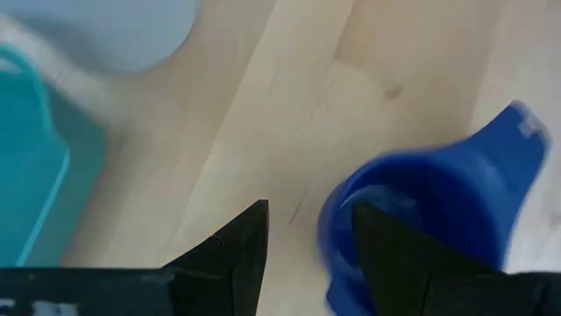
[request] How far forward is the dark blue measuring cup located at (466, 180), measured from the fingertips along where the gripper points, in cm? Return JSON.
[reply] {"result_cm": 1.9}
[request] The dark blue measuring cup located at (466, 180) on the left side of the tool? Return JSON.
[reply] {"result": false}
